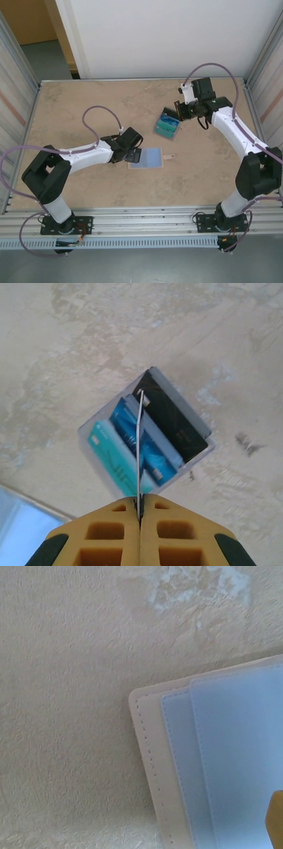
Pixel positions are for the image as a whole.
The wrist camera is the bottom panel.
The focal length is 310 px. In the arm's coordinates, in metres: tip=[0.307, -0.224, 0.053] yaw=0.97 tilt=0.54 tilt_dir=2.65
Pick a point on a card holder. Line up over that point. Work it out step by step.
Card holder: pixel (253, 768)
Where the gripper would land: (114, 783)
Offset right in the image ≈ 0.055 m
Offset up in the image ≈ 0.008 m
Image right, in the arm's axes = (cos(yaw), sin(yaw)) = (cos(0.97), sin(0.97)) = (0.565, 0.825)
Image up, in the arm's axes = (-sin(yaw), cos(yaw)) = (-0.825, 0.565)
Move = offset right * image right + offset up * image up = 0.055 * (0.565, 0.825) + 0.008 * (-0.825, 0.565) = (0.024, 0.050) m
New position = tip + move = (0.307, -0.224) + (0.024, 0.050) = (0.331, -0.174) m
Length of the move = sqrt(0.024^2 + 0.050^2) = 0.055 m
Lined up already (within 0.02 m)? 0.055 >= 0.02, so no
